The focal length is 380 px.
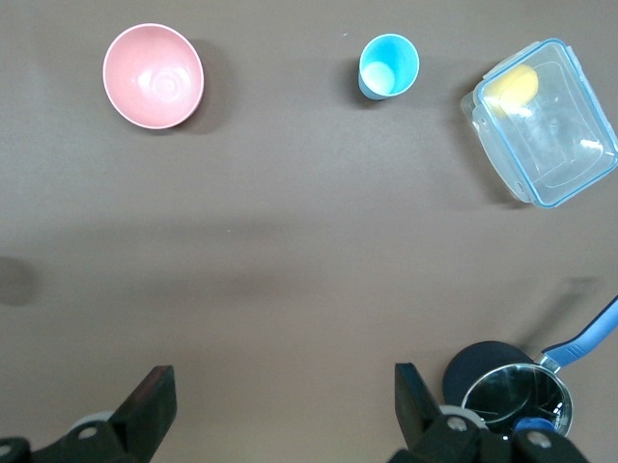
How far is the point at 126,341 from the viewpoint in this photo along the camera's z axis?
0.614 metres

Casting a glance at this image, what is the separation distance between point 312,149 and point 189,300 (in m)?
0.311

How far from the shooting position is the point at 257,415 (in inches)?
25.18

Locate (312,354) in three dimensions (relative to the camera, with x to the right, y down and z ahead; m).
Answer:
(0.002, 0.203, 0.622)

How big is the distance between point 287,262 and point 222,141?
0.695 feet

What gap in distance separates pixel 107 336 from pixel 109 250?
0.146 metres

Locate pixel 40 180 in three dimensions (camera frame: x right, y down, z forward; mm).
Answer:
(-417, -80, 568)

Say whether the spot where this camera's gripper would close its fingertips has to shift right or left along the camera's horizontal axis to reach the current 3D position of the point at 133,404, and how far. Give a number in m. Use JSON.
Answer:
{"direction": "left", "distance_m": 0.046}

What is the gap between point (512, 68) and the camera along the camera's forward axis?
1.618 feet

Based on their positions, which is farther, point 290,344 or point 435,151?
point 290,344

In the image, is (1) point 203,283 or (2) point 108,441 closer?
(2) point 108,441

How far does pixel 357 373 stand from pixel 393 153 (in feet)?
1.205

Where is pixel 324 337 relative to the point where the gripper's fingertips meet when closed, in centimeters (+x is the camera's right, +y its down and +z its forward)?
(3.3, 11.3, 45.4)

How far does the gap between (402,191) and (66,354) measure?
0.611 meters

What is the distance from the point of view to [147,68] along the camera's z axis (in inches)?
20.91

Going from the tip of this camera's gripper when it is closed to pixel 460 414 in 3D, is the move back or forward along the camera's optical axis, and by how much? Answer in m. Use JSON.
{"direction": "back", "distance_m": 0.050}

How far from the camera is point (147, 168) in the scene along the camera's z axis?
0.568 m

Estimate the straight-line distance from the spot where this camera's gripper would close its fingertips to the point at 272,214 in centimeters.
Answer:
43.1

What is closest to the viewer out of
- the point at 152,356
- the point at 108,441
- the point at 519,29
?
the point at 108,441

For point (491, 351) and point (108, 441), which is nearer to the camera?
point (108, 441)

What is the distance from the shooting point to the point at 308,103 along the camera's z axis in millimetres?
557

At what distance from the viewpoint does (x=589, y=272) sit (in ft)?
1.988

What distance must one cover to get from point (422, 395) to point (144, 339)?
0.596 meters

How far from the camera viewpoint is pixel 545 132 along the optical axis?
20.73 inches

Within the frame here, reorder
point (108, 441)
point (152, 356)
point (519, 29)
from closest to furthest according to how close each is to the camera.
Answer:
point (108, 441) → point (519, 29) → point (152, 356)

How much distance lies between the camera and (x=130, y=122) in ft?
1.828

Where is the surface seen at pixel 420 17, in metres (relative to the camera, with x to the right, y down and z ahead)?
(0.159, -0.314, 0.540)
